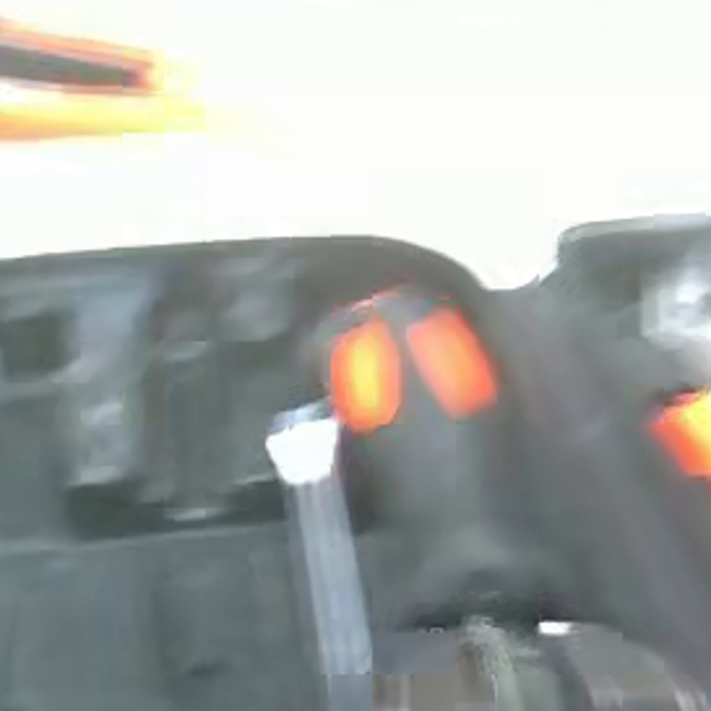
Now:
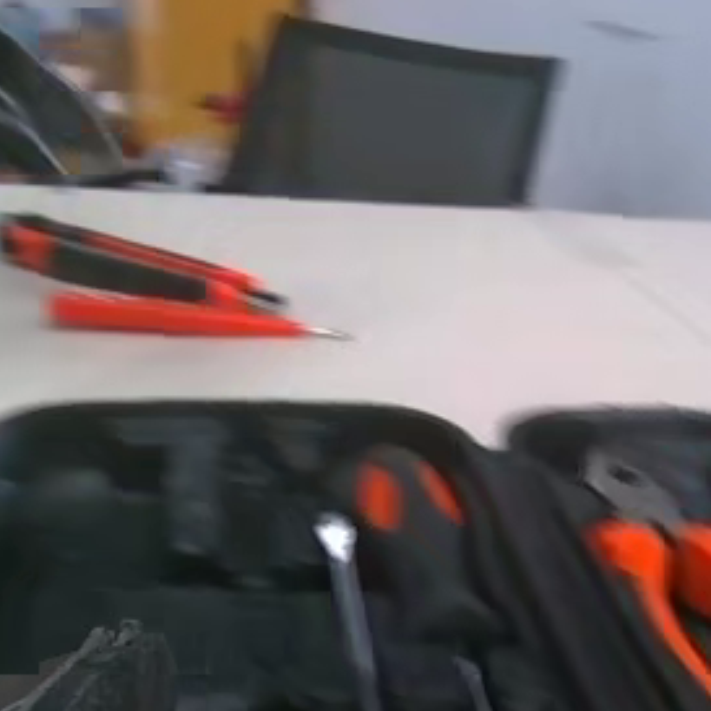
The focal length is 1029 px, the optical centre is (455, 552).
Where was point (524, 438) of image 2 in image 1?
[557, 275]
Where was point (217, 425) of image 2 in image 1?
[134, 278]
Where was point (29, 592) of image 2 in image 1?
out of view
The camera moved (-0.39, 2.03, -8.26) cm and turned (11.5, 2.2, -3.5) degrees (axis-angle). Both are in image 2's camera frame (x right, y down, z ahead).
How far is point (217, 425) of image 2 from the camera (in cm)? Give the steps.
Match in image 1: (134, 278)
Lens distortion: small
With the camera's turn undone = (134, 278) rotated by (-11.5, -2.2, 3.5) degrees = (113, 469)
Parallax in x = 113 − 217 = -104 px
Pixels from centre = 113 − 455 = -342 px
Depth = (focal length × move right − pixels from centre × move ahead) ÷ parallax = (1029 × (-0.39) − (-342) × (-8.26)) ÷ (-104) = (-401.31 − 2824.92) ÷ (-104) = -3226.23 ÷ (-104) = 31.0 cm
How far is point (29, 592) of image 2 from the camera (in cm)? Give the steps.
Match in image 1: out of view, so can't triangulate
Depth by eye ≈ 25.3 cm
